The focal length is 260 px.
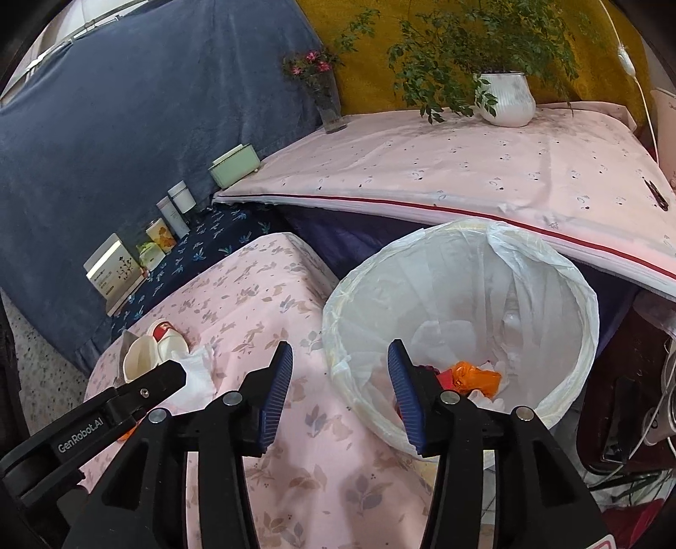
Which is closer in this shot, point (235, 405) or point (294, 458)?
point (235, 405)

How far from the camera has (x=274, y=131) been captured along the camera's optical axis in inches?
40.68

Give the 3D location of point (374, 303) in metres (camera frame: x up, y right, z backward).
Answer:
(-0.023, 0.041, -0.306)

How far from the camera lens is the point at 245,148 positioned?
2.750 feet

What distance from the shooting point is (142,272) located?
2.522 ft

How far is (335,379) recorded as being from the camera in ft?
0.661

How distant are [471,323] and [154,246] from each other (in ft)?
3.412

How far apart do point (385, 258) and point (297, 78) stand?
3.440ft

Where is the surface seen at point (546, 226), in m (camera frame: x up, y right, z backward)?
(0.060, 0.216, -0.207)

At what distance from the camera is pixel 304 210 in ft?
2.645

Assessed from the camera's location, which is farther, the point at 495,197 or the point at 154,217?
the point at 154,217

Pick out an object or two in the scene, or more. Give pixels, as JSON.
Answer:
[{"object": "bin", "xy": [587, 338]}]

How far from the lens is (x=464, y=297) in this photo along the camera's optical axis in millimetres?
333

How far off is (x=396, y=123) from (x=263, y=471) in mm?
902

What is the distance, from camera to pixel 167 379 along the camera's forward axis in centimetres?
12.1

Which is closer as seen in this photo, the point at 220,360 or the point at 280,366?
the point at 280,366

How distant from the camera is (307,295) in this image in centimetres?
32.3

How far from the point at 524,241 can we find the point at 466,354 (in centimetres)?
22.9
